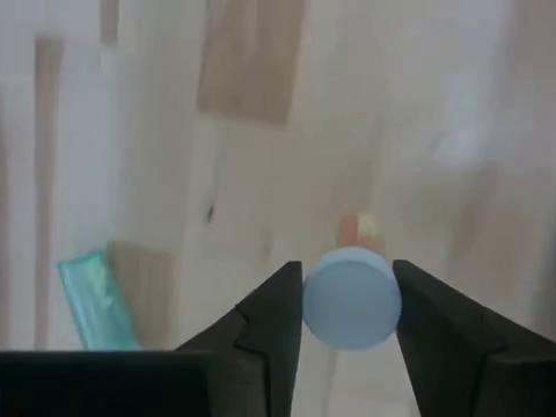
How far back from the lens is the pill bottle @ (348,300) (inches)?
3.7 inches from the camera.
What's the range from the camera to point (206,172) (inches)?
Roughly 7.7 inches from the viewpoint.
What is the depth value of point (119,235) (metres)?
It's about 0.211 metres away.
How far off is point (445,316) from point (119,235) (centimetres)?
It's about 18.4 centimetres.
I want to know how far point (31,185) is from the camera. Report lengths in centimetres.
Around 21.8 centimetres.
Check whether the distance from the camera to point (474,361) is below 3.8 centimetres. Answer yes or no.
No.
